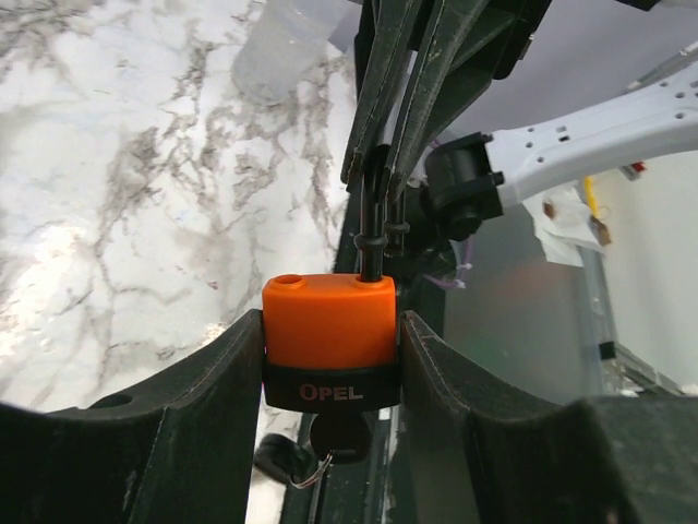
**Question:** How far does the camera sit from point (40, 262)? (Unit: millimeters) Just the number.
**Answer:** 289

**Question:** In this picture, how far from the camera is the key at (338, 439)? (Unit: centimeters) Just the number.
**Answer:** 14.8

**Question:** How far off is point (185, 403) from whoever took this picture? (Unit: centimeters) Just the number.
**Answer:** 7.4

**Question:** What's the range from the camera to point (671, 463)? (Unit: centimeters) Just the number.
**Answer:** 3.1

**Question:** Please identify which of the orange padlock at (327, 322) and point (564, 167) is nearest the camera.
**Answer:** orange padlock at (327, 322)

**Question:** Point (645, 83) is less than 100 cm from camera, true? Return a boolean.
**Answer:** true

